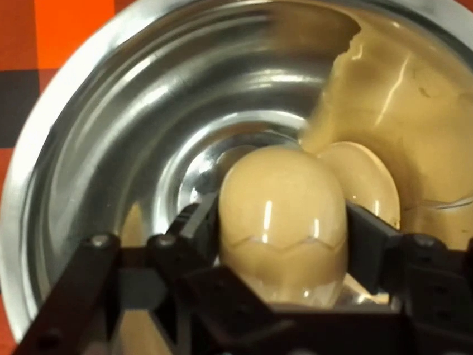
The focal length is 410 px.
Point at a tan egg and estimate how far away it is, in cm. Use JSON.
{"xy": [282, 204], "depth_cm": 13.8}
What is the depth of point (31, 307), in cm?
15.7
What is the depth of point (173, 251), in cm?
11.8
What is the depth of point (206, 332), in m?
0.089
